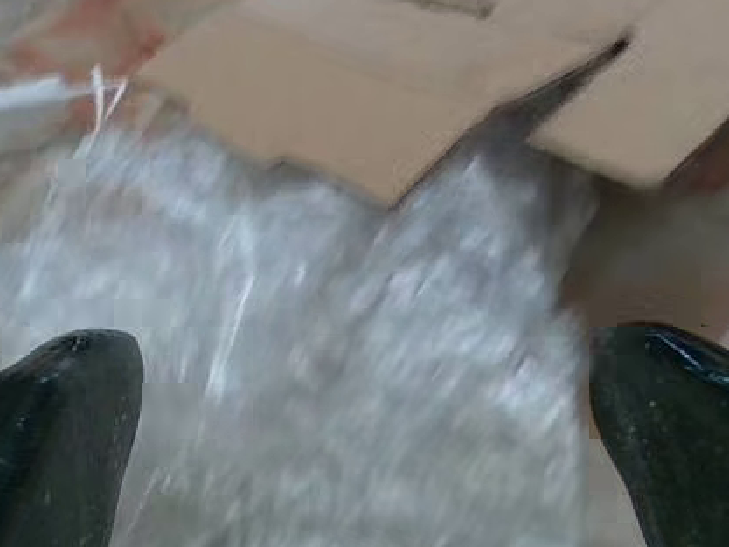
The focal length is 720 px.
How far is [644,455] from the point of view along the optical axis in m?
0.088

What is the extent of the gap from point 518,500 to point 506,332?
24 millimetres

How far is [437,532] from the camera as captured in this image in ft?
0.315

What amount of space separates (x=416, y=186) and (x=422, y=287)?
2.1cm

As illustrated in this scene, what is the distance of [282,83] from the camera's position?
0.165 metres

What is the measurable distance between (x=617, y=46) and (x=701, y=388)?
10.0cm

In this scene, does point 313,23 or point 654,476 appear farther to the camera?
point 313,23

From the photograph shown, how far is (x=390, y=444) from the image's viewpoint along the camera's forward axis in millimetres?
101

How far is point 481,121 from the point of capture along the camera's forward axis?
0.134 m

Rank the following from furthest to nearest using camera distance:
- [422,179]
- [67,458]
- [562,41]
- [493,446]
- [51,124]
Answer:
[51,124], [562,41], [422,179], [493,446], [67,458]

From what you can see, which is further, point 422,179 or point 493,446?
point 422,179

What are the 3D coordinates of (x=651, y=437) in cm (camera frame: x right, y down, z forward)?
(3.4, 2.0, 8.6)

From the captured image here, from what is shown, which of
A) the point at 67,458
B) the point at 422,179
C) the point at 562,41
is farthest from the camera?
the point at 562,41

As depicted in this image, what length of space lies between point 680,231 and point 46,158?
8.60 inches

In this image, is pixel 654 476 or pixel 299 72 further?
pixel 299 72

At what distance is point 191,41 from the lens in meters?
0.199

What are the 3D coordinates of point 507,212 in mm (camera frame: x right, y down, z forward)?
(24, -10, 124)

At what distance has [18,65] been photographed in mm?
346

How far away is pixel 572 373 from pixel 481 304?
25 millimetres

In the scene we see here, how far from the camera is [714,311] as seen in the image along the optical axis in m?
0.155

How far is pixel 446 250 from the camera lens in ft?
0.381

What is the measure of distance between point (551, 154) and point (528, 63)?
2.6cm

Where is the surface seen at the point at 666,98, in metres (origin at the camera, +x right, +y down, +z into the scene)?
(0.056, -0.032, 0.136)
